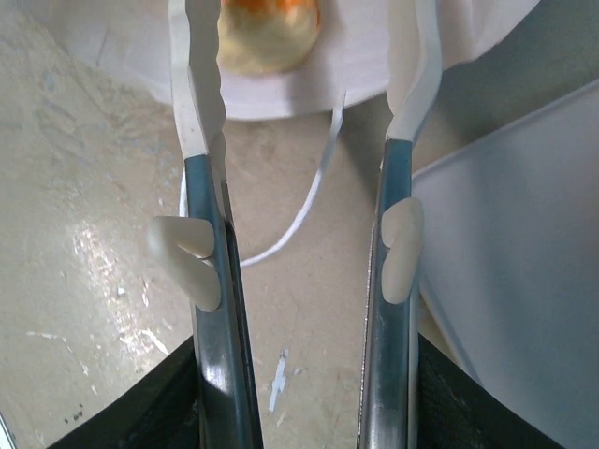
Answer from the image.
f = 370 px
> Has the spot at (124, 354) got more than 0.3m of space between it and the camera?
No
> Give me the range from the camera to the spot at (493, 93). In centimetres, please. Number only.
24.3
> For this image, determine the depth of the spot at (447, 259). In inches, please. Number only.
9.1
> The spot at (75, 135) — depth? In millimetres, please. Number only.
228
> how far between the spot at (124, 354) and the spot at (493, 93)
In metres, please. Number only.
0.288
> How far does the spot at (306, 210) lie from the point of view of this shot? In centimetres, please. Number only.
23.1
